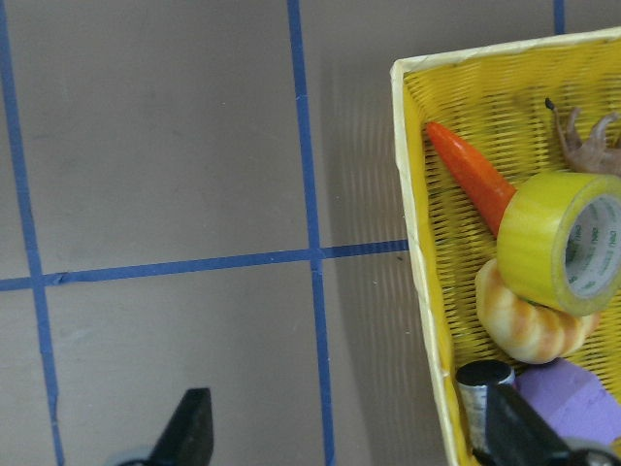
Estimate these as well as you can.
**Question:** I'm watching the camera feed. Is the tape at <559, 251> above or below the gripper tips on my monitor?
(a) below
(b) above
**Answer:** (b) above

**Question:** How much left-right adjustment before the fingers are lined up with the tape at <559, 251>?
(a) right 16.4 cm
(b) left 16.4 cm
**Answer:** (a) right 16.4 cm

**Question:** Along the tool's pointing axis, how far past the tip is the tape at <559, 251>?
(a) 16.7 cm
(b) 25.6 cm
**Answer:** (a) 16.7 cm

